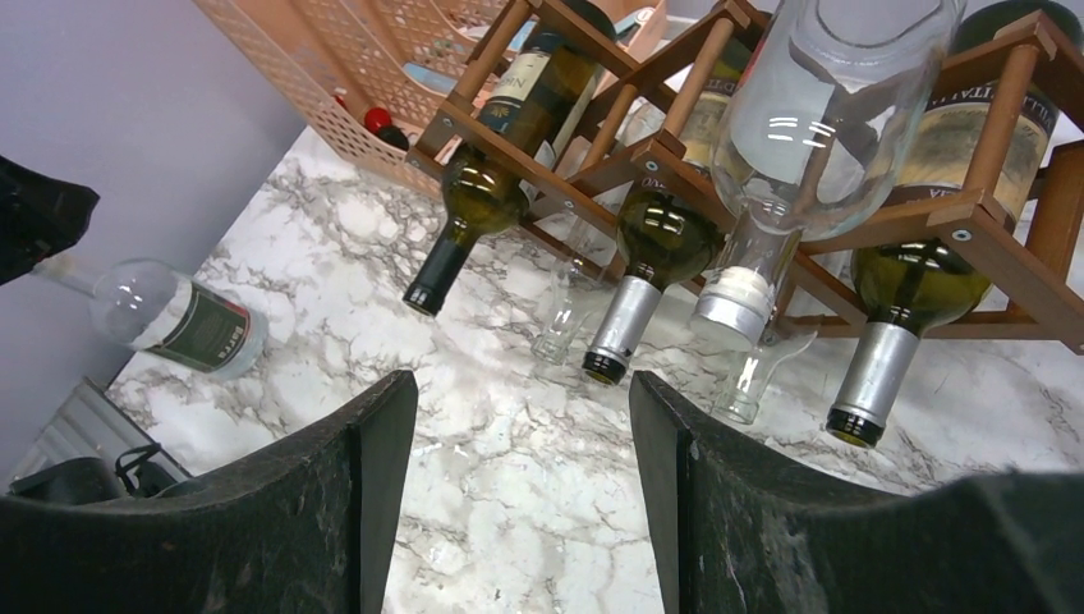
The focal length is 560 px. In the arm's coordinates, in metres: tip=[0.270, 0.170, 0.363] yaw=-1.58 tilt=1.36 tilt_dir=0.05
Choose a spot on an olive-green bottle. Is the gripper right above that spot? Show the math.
Olive-green bottle: at (532, 111)
Where the gripper would land: (665, 524)
Gap right in the picture ≈ -0.053 m
Gap up in the picture ≈ 0.285 m
Picture right, in the arm's axes = (cos(yaw), sin(yaw)) = (cos(-1.58), sin(-1.58)) = (-0.009, -1.000)
Picture up, in the arm's axes = (-sin(yaw), cos(yaw)) = (1.000, -0.009)
Move = gap right × picture right + gap up × picture up = -0.053 × (-0.009, -1.000) + 0.285 × (1.000, -0.009) = (0.285, 0.050) m
Target = tip + move = (0.270, 0.170) + (0.285, 0.050) = (0.555, 0.220) m
Distance to move = √(0.285² + 0.050²) = 0.289 m
Lined up (within 0.02 m)? 0.289 ≥ 0.02, so no
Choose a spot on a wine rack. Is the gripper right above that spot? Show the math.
Wine rack: at (1029, 56)
Where the gripper would land: (665, 524)
Gap right in the picture ≈ 0.223 m
Gap up in the picture ≈ 0.183 m
Picture right, in the arm's axes = (cos(yaw), sin(yaw)) = (cos(-1.58), sin(-1.58)) = (-0.009, -1.000)
Picture up, in the arm's axes = (-sin(yaw), cos(yaw)) = (1.000, -0.009)
Move = gap right × picture right + gap up × picture up = 0.223 × (-0.009, -1.000) + 0.183 × (1.000, -0.009) = (0.181, -0.225) m
Target = tip + move = (0.270, 0.170) + (0.181, -0.225) = (0.451, -0.055) m
Distance to move = √(0.181² + (-0.225)²) = 0.289 m
Lined up (within 0.02 m)? 0.289 ≥ 0.02, so no
